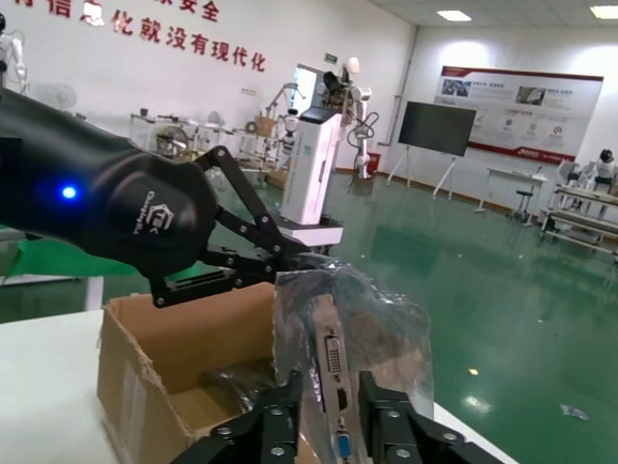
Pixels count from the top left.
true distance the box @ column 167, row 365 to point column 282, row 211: 3.00 m
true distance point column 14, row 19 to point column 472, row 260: 5.93 m
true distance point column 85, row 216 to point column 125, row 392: 0.28 m
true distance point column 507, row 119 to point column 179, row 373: 7.27 m
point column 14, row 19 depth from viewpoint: 4.92 m
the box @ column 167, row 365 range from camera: 0.57 m
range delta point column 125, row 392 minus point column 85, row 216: 0.21 m
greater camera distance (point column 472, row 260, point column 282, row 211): point column 472, row 260
